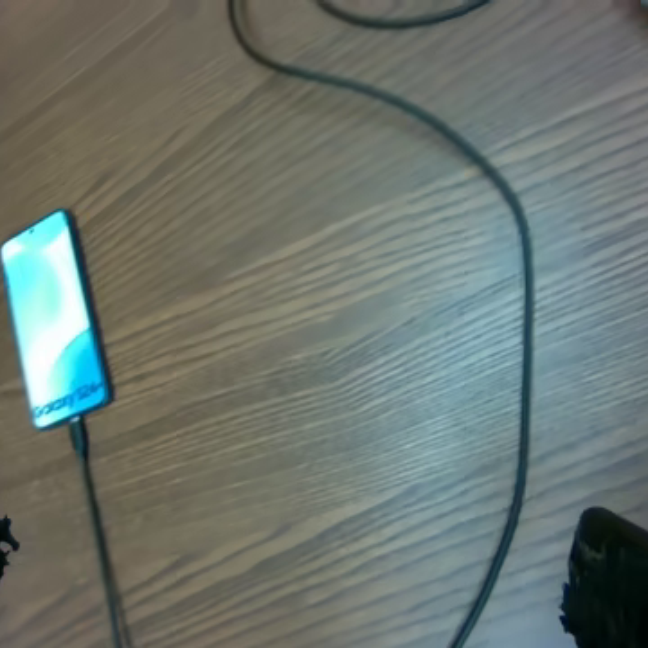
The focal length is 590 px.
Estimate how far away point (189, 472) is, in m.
0.393
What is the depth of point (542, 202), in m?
0.318
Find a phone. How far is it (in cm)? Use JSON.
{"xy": [45, 276], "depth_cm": 45.0}
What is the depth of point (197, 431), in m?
0.393
